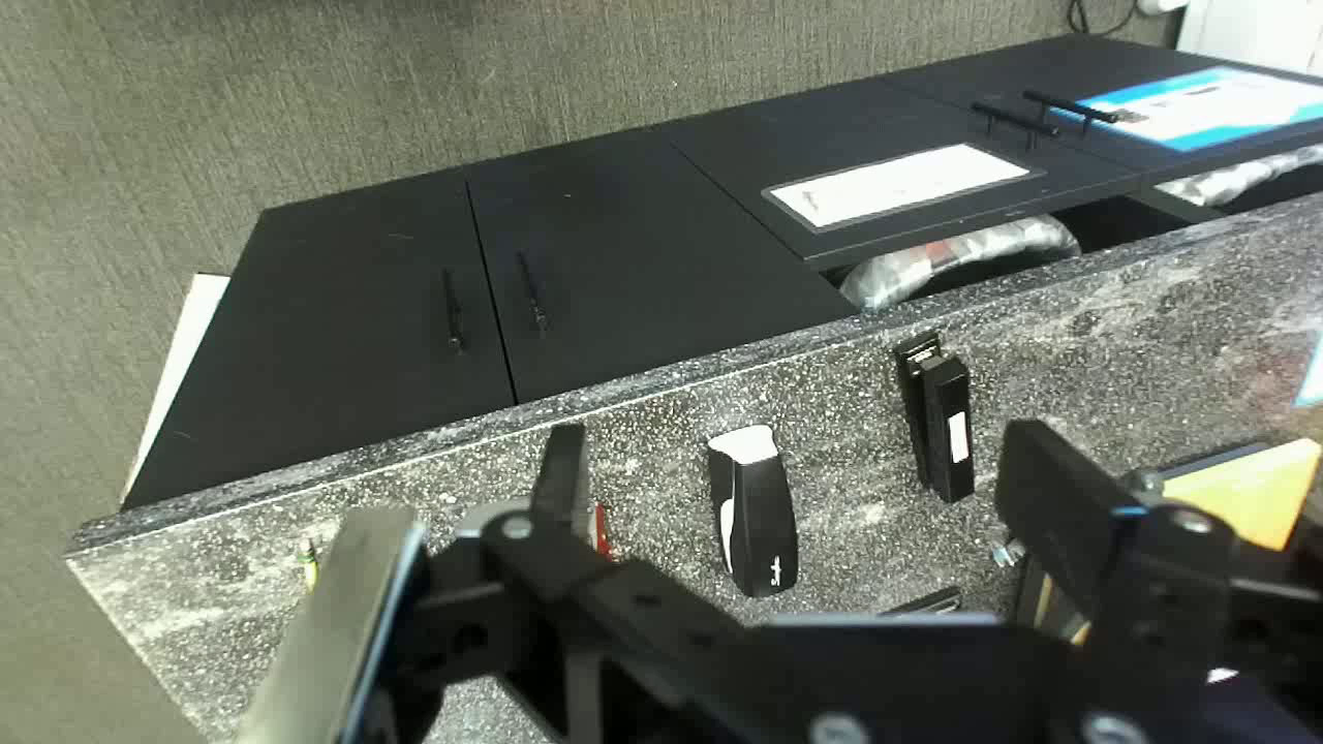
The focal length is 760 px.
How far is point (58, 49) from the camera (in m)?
1.074
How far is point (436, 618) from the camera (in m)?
0.110
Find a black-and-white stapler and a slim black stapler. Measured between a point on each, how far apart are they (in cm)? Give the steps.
Black-and-white stapler: at (760, 527), depth ~ 57.9 cm
Slim black stapler: at (946, 429), depth ~ 58.8 cm
Difference across the image ~ 16.3 cm
Depth difference = 58.8 - 57.9 = 0.9 cm
Total distance = sqrt(difference across the image**2 + depth difference**2) = sqrt(16.3**2 + 0.9**2) = 16.3 cm
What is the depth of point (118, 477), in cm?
142.0
